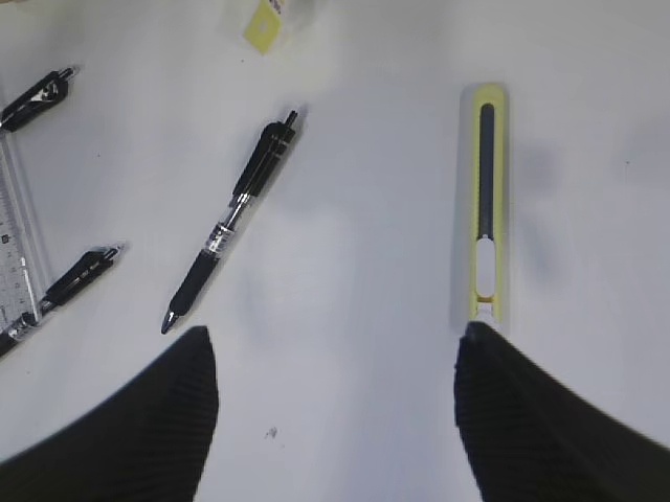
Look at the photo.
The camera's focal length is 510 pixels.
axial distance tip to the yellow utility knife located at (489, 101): 15.3 cm
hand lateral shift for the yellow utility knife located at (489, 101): 8.0 cm to the right
